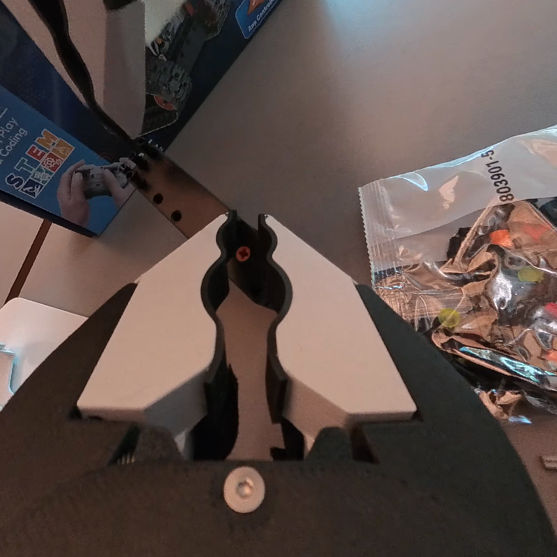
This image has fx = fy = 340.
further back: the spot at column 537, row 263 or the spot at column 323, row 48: the spot at column 323, row 48
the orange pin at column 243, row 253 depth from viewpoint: 14.9 centimeters
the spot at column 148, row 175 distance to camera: 17.0 centimeters
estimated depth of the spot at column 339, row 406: 6.7 centimeters
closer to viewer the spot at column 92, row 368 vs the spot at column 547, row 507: the spot at column 92, row 368
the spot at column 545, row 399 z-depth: 13.3 centimeters
